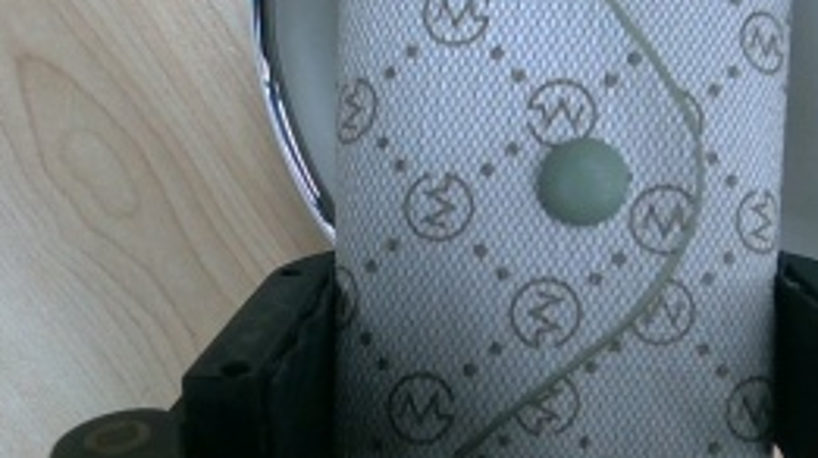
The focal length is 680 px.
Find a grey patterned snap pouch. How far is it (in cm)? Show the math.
Position in the image: (559, 192)
Edges: (341, 203), (779, 209)
Size in the image = sqrt((779 - 341)**2 + (209 - 203)**2) = 438 px
Real size ~ 4.9 cm
Depth = focal length * real size / size in the image = 680 * 4.9 / 438 = 7.6 cm
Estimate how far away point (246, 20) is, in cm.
17.5
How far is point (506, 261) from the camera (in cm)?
7.3
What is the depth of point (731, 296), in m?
0.075
